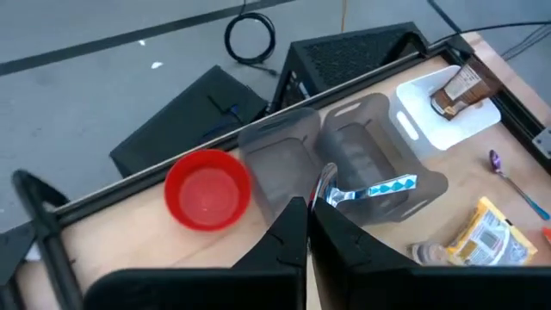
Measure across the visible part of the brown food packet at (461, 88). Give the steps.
Actual size ≈ 6.6 cm
Edge pixels: (451, 78), (475, 103)
Size in pixels = √((475 − 451)² + (103 − 78)²) = 35 px
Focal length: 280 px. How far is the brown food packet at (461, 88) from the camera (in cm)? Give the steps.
Distance from the camera = focal length × actual size / size in pixels = 280 × 6.6 / 35 = 52.8 cm
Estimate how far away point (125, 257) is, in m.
0.37
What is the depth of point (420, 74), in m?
0.64
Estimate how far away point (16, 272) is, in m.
0.33
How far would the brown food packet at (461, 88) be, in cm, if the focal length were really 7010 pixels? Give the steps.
Distance from the camera = focal length × actual size / size in pixels = 7010 × 6.6 / 35 = 1321.9 cm
